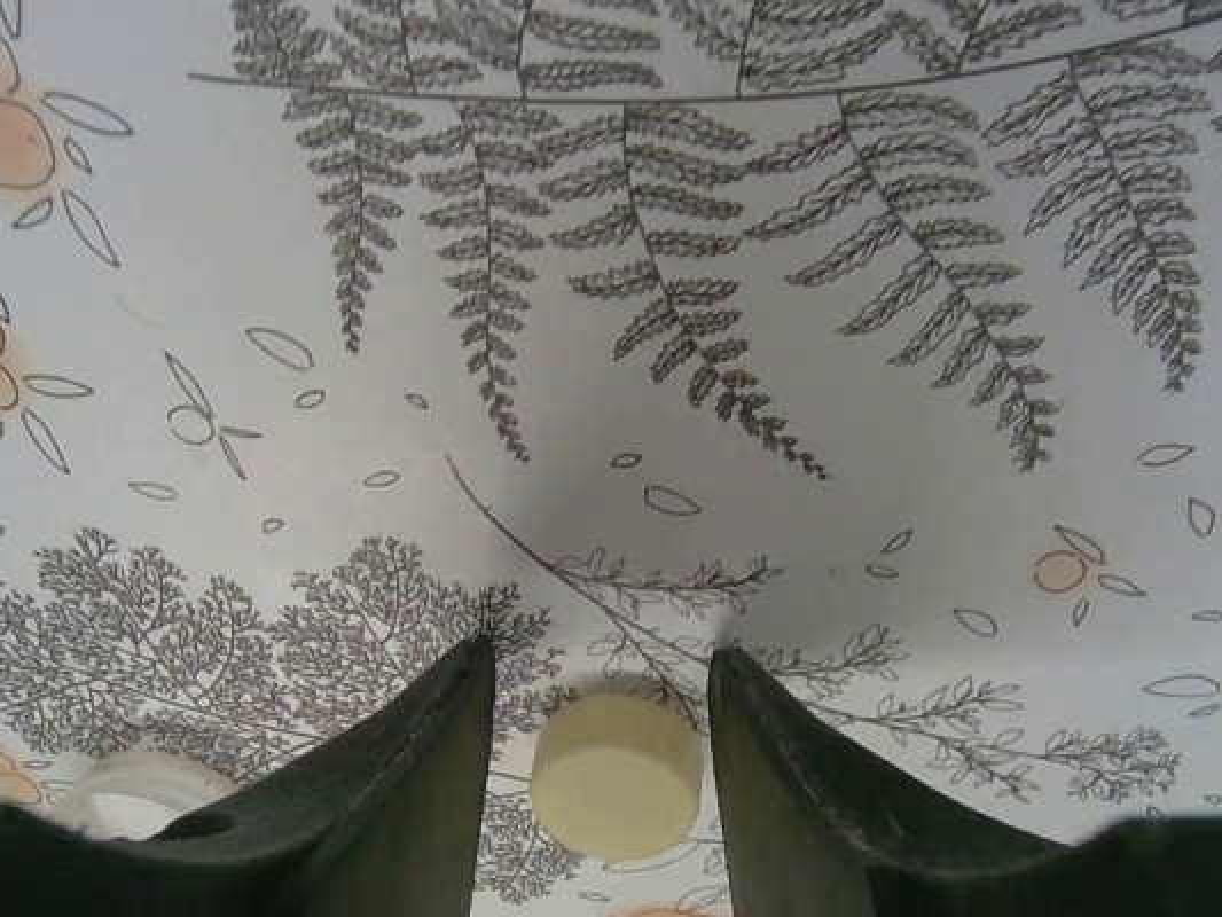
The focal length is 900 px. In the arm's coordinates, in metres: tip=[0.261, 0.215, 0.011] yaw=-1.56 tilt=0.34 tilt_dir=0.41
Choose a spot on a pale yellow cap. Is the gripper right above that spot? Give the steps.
Pale yellow cap: pixel (617, 778)
Spot straight below the gripper: (601, 654)
Offset right in the picture: about 0.004 m
Offset up in the picture: about -0.018 m
Picture right, in the arm's axes = (cos(yaw), sin(yaw)) = (cos(-1.56), sin(-1.56)) = (0.011, -1.000)
Picture up, in the arm's axes = (-sin(yaw), cos(yaw)) = (1.000, 0.011)
Move = offset right * picture right + offset up * picture up = 0.004 * (0.011, -1.000) + (-0.018) * (1.000, 0.011) = (-0.018, -0.004) m
Target = tip + move = (0.261, 0.215) + (-0.018, -0.004) = (0.243, 0.211) m
Distance to move = sqrt((-0.018)^2 + (-0.004)^2) = 0.018 m
Lined up (within 0.02 m)? 0.018 < 0.02, so yes
